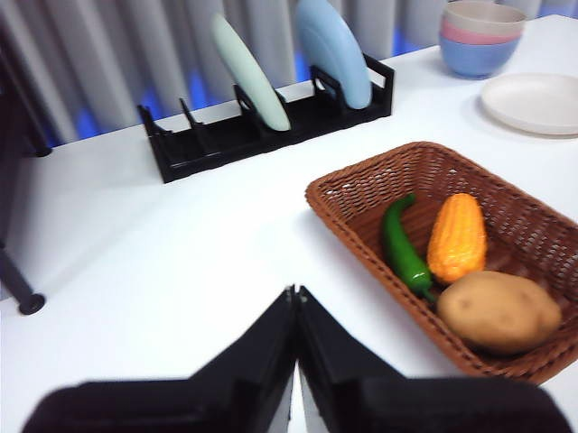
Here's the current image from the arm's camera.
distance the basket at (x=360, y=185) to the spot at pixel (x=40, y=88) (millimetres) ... 567
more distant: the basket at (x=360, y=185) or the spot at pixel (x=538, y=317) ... basket at (x=360, y=185)
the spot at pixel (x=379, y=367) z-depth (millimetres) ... 82
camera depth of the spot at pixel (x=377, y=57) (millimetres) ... 940
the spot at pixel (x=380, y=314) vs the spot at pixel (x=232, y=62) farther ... spot at pixel (x=232, y=62)
